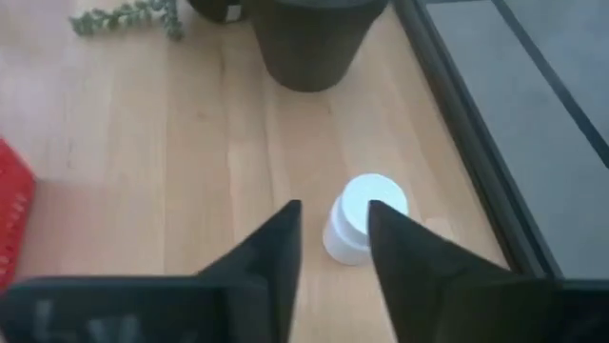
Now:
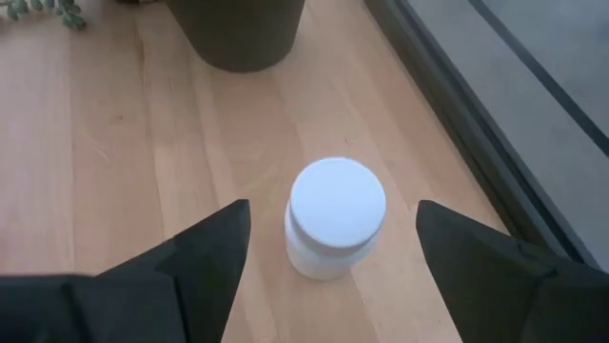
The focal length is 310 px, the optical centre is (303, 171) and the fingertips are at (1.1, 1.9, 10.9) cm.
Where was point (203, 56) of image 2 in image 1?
[272, 74]
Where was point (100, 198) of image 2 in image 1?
[185, 177]
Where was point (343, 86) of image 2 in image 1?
[383, 114]
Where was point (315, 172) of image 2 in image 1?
[361, 187]
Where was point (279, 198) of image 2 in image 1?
[324, 200]
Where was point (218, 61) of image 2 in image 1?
[284, 79]
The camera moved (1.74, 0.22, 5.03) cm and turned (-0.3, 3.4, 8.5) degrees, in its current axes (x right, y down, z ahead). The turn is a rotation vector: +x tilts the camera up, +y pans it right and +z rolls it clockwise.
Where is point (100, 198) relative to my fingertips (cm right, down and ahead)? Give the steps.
In image 1: (185, 177)
Lens distortion: small
With the camera's turn undone = (185, 177) rotated by (0.3, -3.4, -8.5) degrees = (166, 195)
Shift in x = 166 - 100 = 66 px
Pixels from centre = 166 - 303 = -137 px
Depth = (focal length * move right - pixels from centre * move ahead) / shift = (310 * 1.74 - (-137) * 5.03) / 66 = (539.4 - (-689.11)) / 66 = 1228.51 / 66 = 18.6 cm
Right of the camera = (x - centre x) * depth / focal length = (100 - 303) * 18.6 / 310 = -12.2 cm
Down from the camera = (y - centre y) * depth / focal length = (198 - 171) * 18.6 / 310 = 1.6 cm
From the fingertips = (right, down, depth) - fingertips = (-12.2, 1.6, 18.6) - (1.1, 1.9, 10.9) = (-13.3, -0.3, 7.7) cm
If I closed now, would that point be between the fingertips? no
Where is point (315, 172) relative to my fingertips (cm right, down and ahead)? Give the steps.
In image 1: (361, 187)
Lens distortion: small
With the camera's turn undone = (361, 187) rotated by (0.3, -3.4, -8.5) degrees = (344, 178)
Shift in x = 344 - 315 = 29 px
Pixels from centre = 344 - 303 = 41 px
Depth = (focal length * move right - pixels from centre * move ahead) / shift = (310 * 1.74 - 41 * 5.03) / 29 = (539.4 - 206.23) / 29 = 333.17 / 29 = 11.5 cm
Right of the camera = (x - centre x) * depth / focal length = (315 - 303) * 11.5 / 310 = 0.4 cm
Down from the camera = (y - centre y) * depth / focal length = (172 - 171) * 11.5 / 310 = 0.0 cm
From the fingertips = (right, down, depth) - fingertips = (0.4, 0.0, 11.5) - (1.1, 1.9, 10.9) = (-0.7, -1.9, 0.6) cm
If I closed now, would that point be between the fingertips? maybe
